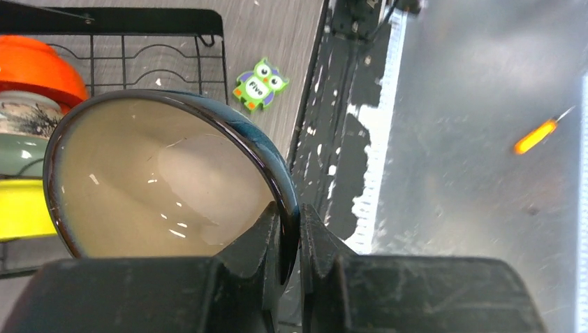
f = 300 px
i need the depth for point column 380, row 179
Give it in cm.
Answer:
It's about 42.8cm away.
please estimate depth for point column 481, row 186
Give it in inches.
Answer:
Its depth is about 17.8in.
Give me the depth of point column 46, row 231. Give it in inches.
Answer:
It's about 10.6in away.
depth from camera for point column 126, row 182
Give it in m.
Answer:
Somewhere near 0.169m.
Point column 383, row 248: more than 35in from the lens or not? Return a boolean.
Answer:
false
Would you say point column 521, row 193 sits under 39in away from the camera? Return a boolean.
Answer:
true
